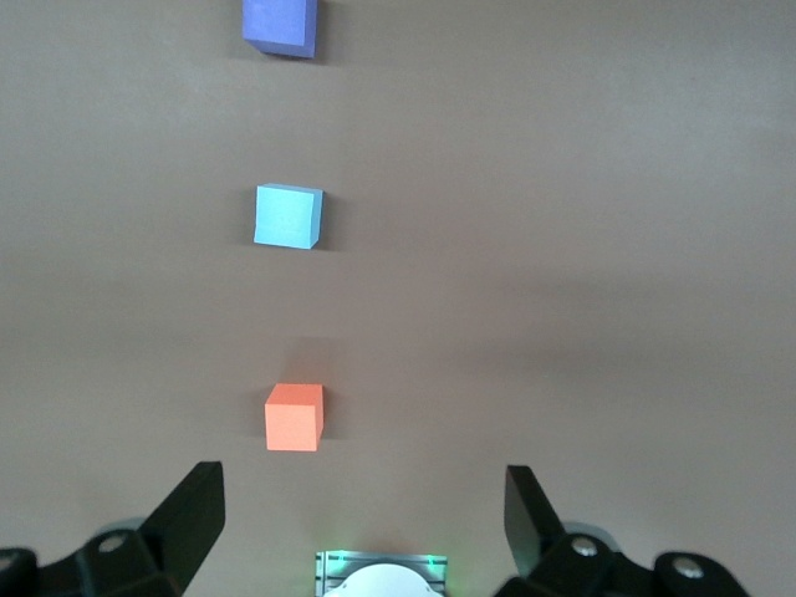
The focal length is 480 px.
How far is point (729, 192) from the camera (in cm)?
56.9
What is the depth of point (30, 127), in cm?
53.6
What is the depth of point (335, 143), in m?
0.548
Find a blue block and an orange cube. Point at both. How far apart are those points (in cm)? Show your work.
Blue block: pixel (277, 25), depth: about 45.8 cm
Orange cube: pixel (294, 404), depth: about 58.2 cm
Difference in the image plane: about 39.0 cm
Depth difference = 58.2 - 45.8 = 12.4 cm
Straight-line distance = sqrt(difference in the image plane^2 + depth difference^2) = sqrt(39.0^2 + 12.4^2) = 40.9 cm
